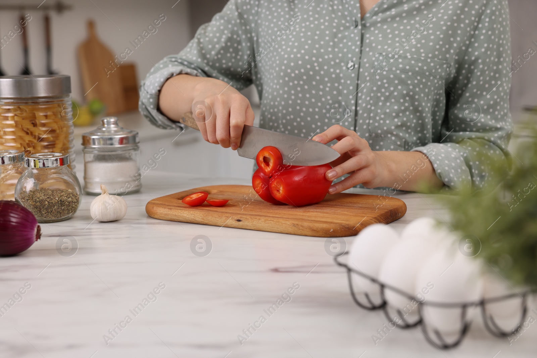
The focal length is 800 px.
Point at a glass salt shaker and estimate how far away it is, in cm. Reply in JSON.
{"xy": [111, 159], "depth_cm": 119.9}
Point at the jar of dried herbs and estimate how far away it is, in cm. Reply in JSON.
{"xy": [49, 187], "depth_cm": 105.0}
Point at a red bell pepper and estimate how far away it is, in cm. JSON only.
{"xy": [288, 180], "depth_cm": 108.7}
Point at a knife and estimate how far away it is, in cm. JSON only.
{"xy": [278, 140], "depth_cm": 112.4}
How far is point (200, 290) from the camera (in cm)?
84.7
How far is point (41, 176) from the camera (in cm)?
104.4
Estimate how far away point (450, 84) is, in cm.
130.9
